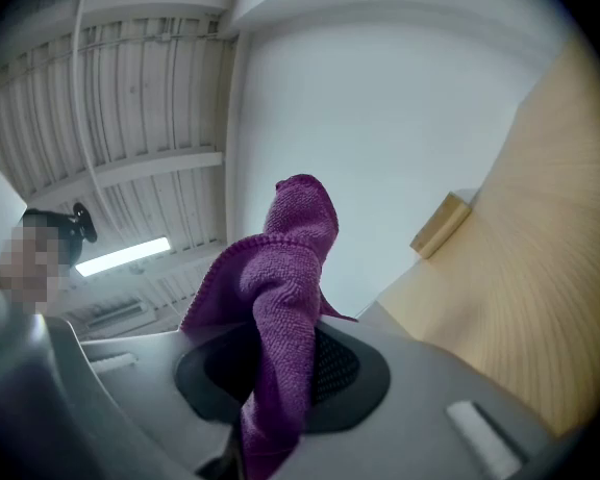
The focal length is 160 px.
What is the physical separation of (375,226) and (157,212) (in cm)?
219.1

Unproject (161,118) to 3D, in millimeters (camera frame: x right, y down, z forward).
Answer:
(-1211, -1090, 868)

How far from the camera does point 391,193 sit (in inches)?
22.94

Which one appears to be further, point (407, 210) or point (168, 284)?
point (168, 284)

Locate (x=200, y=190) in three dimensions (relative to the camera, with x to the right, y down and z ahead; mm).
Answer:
(-1220, -616, 1666)

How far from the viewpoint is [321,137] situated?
71.0cm

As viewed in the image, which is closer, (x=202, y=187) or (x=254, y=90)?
(x=254, y=90)

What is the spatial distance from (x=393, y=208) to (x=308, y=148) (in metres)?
0.540

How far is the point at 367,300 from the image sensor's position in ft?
2.799

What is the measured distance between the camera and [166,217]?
155.8cm

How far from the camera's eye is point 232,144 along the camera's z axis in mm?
1249

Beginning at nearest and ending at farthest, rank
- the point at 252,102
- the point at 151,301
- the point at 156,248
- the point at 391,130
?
the point at 391,130
the point at 252,102
the point at 156,248
the point at 151,301

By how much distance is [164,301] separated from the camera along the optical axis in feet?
8.104

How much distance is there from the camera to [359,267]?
827mm

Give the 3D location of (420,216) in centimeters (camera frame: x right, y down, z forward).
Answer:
(46.2, -8.8, 52.5)

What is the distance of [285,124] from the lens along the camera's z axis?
0.829 meters

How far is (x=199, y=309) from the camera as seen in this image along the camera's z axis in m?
0.075

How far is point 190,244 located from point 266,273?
2641 millimetres

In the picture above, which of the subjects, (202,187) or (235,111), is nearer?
(235,111)

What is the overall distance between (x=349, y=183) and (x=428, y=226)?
40.3 cm

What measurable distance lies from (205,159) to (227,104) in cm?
54.9

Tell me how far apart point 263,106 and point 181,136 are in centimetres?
92.3

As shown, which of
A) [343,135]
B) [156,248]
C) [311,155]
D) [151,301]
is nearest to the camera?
[343,135]
